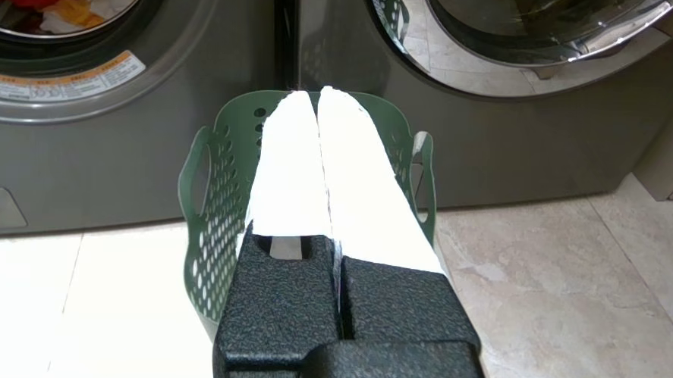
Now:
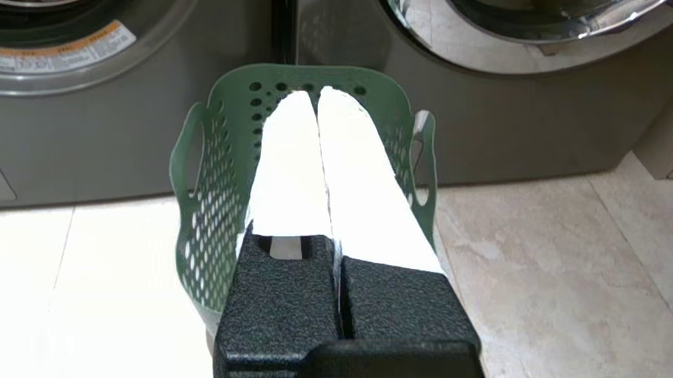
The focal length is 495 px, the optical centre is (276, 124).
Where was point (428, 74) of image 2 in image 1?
[426, 98]
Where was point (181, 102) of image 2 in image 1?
[188, 128]
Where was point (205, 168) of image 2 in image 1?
[212, 190]
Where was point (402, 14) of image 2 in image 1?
[400, 42]
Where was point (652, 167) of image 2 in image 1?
[653, 189]
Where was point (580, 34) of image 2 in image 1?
[570, 58]
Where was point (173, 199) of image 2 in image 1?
[181, 224]
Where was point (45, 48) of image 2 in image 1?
[59, 77]
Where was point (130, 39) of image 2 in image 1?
[140, 67]
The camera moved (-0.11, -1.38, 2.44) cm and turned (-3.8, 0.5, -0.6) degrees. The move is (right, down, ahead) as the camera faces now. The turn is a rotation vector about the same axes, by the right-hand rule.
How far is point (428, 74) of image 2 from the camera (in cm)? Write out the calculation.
In image 1: (426, 98)
Lens distortion: small
Without the rotation = (426, 98) rotated by (3.8, -0.5, 0.6) degrees = (423, 67)
Disparity in y = 67 − 74 = -7 px, too small to triangulate
Depth by eye ≈ 73.8 cm
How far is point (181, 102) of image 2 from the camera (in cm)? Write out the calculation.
In image 1: (188, 128)
Lens distortion: small
Without the rotation = (188, 128) rotated by (3.8, -0.5, 0.6) degrees = (184, 94)
Disparity in y = 94 − 102 = -8 px, too small to triangulate
Depth by eye ≈ 76.7 cm
